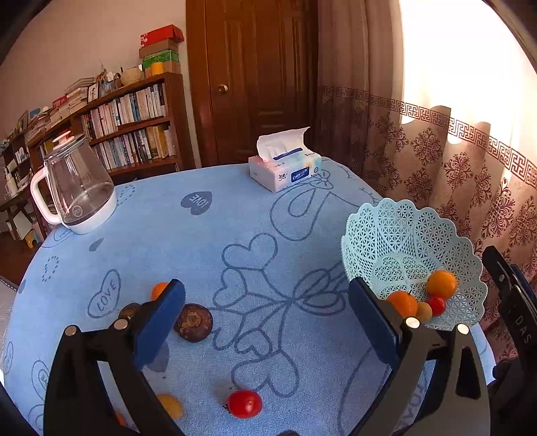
To bring the kettle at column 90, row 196 to the middle of the view, should the viewport pan right or left?
Left.
If the camera focused exactly on the red tomato at column 435, row 300, would the kettle be blurred because it lies in front of the focus or behind the focus?
Behind the focus.
If sunlight bounced off a mirror at the red tomato at column 435, row 300 and landed on the kettle, which way in the frame would the reflected light travel, right or left?
Left.
